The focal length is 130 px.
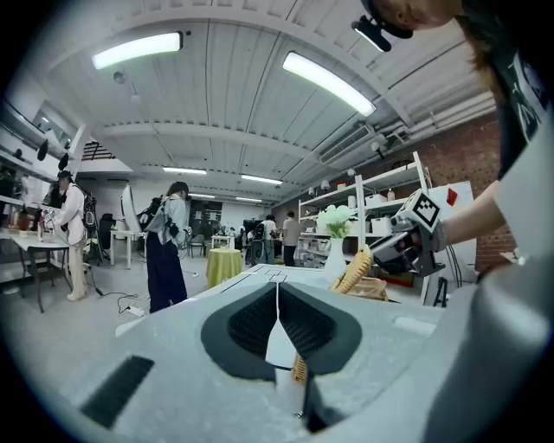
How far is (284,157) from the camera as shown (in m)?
3.175

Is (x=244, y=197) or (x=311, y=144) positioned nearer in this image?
(x=311, y=144)

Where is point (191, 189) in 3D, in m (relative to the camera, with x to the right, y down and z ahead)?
(-3.524, -1.186, 4.769)

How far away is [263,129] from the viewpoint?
2.246 m

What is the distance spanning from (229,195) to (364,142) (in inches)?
178.83

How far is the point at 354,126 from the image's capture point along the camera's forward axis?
150.4cm

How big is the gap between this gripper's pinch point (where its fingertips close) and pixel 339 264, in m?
0.498

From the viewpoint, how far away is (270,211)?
5.380 m

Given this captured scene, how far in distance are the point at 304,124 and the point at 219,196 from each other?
4039 mm

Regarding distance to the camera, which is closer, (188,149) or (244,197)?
(188,149)

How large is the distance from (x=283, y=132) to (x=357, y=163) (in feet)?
5.851

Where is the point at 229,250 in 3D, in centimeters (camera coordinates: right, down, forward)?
(-76.1, 52.7, 199.6)

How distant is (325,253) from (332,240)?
7.124ft

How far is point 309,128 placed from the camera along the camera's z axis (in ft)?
7.063

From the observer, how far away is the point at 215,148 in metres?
2.786

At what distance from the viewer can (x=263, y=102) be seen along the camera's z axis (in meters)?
1.635

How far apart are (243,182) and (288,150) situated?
99.96 inches

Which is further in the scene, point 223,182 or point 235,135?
point 223,182

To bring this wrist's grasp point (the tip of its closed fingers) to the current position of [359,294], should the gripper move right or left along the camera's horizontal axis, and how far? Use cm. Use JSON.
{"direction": "right", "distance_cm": 17.5}

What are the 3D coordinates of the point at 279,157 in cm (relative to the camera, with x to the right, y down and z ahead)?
(5.0, -156.8, 318.4)

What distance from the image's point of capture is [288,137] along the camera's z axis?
2.442 m

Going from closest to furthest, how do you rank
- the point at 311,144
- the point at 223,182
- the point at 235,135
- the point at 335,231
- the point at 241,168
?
the point at 335,231
the point at 235,135
the point at 311,144
the point at 241,168
the point at 223,182

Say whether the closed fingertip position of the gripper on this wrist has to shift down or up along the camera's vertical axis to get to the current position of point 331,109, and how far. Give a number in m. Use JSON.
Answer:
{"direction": "up", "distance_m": 1.799}

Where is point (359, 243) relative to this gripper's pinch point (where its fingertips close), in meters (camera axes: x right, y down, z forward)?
(1.305, 0.359, 1.752)

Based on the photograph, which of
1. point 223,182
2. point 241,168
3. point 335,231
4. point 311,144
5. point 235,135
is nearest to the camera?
point 335,231

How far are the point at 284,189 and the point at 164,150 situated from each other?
13.536 ft

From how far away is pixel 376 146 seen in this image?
1689 millimetres
